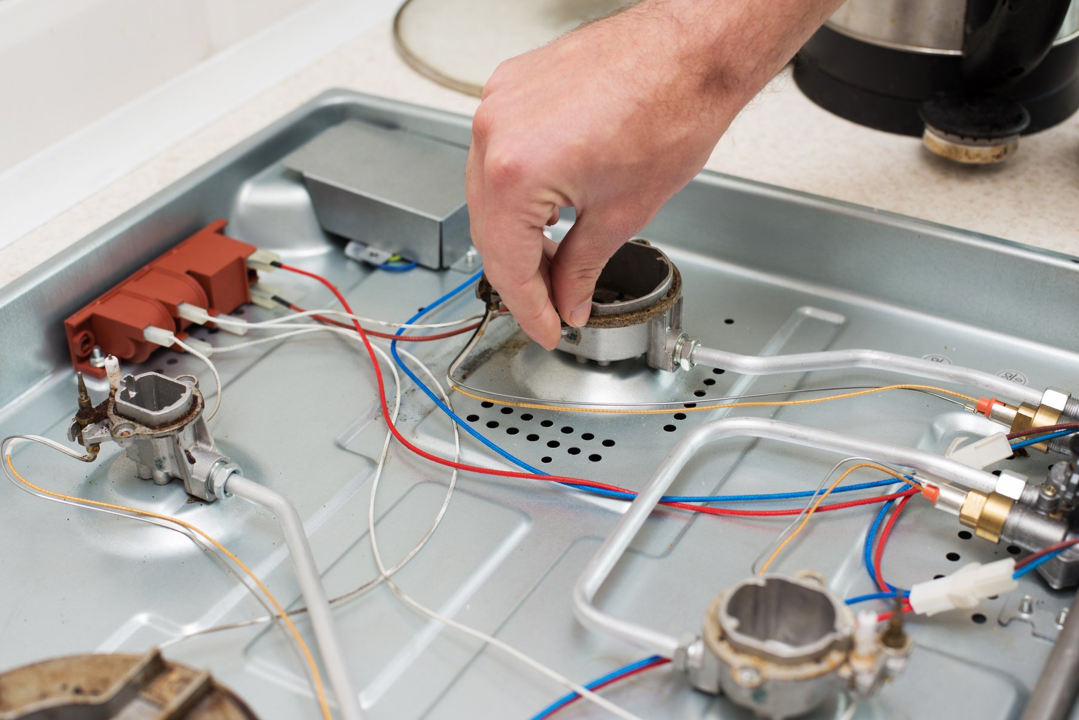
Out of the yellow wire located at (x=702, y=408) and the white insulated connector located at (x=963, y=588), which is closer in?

the white insulated connector

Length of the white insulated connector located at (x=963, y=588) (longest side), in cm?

4.6cm

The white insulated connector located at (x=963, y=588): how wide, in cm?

1.7cm

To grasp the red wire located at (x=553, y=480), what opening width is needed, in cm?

0.2cm

